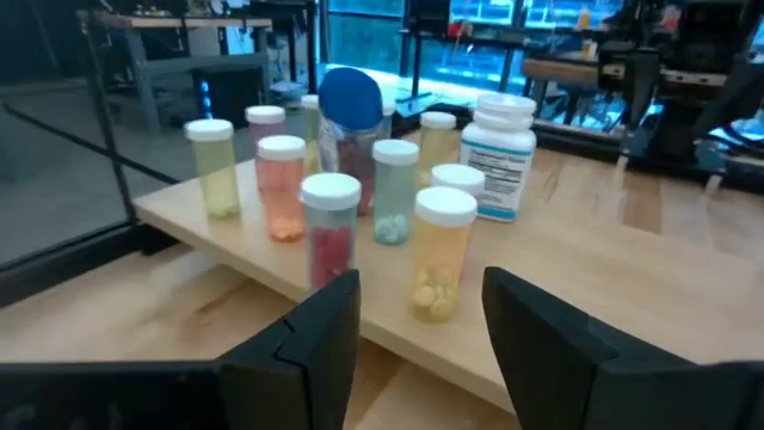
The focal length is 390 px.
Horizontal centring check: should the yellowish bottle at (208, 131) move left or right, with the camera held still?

Right.

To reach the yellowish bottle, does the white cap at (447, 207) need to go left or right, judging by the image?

Left.

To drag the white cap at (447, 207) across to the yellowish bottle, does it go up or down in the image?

Up.

